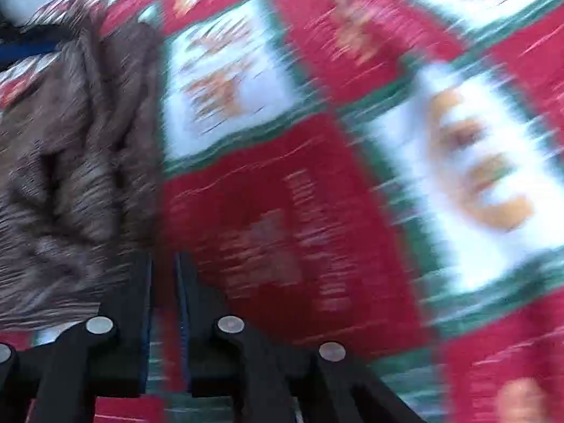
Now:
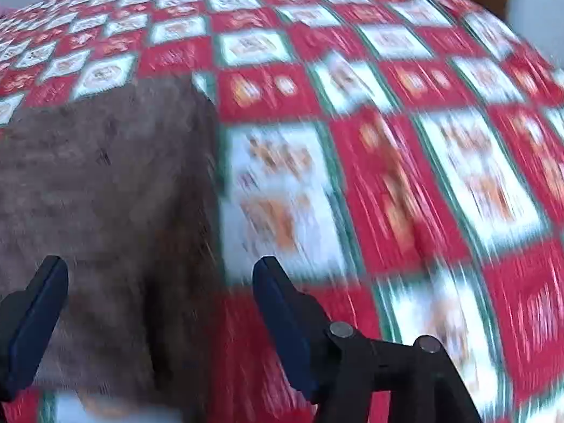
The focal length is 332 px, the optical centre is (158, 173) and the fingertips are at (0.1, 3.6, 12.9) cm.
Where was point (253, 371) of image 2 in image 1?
[204, 248]
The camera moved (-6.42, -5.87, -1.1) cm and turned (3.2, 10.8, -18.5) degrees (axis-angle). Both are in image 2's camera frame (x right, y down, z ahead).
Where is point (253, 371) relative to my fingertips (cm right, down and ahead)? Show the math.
Match in image 1: (204, 248)
Lens distortion: too large to triangulate
Depth ≈ 13.8 cm
Right of the camera ≈ 4.7 cm
Down from the camera ≈ 9.8 cm
Offset = (right, down, depth) − fingertips = (4.7, 9.8, 13.8) − (0.1, 3.6, 12.9) = (4.6, 6.2, 0.9) cm
Is that point where the fingertips would close? no
